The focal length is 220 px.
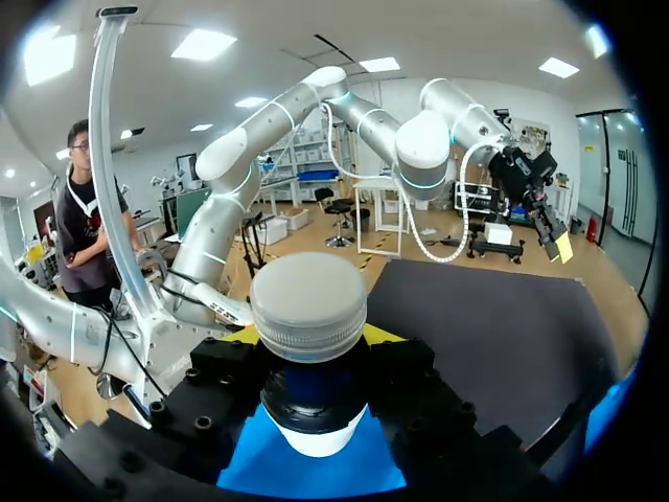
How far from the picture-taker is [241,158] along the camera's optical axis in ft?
1.461

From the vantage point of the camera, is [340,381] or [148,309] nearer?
[340,381]

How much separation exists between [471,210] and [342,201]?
2.028 m

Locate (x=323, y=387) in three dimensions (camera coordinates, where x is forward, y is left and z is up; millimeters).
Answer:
(77, 0, -58)

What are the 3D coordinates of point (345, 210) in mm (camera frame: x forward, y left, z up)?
(2444, -256, 381)

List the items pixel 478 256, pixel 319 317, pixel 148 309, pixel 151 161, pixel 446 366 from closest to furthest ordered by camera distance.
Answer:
pixel 319 317
pixel 446 366
pixel 148 309
pixel 478 256
pixel 151 161

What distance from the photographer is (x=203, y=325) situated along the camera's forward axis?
1.310 ft

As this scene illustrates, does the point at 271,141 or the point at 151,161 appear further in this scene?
the point at 151,161

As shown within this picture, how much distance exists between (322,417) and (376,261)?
215.9cm

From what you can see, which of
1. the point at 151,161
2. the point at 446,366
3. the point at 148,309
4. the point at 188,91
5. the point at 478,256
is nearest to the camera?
the point at 446,366

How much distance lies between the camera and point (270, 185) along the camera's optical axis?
2.783m

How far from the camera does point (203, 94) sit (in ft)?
8.742

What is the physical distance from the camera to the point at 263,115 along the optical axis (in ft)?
1.463

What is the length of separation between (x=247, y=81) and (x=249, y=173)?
11.267 ft

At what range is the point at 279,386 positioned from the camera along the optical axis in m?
0.082

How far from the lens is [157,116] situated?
2.697 m

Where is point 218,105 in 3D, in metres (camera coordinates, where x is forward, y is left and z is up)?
(3.373, 2.038, 2.758)

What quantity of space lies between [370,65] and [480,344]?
146.76 inches

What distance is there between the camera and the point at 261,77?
8.794 ft

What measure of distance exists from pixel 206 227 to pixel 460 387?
56.1 cm

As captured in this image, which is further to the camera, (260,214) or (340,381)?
(260,214)

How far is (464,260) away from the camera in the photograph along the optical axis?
194.1 centimetres

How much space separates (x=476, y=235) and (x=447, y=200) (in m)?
1.569
